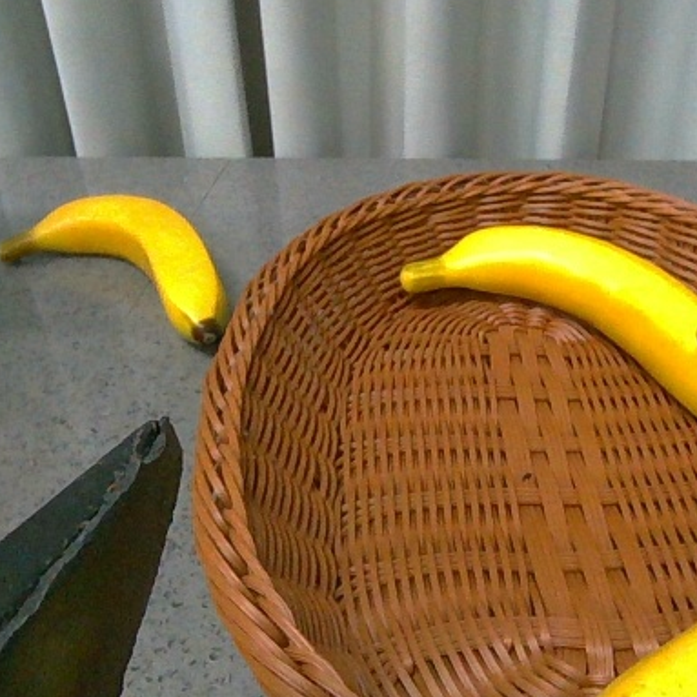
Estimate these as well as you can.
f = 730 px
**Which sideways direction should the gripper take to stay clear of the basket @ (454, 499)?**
Left

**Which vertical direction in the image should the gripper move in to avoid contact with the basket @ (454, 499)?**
Up

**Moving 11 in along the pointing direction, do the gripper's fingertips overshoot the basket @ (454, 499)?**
Yep

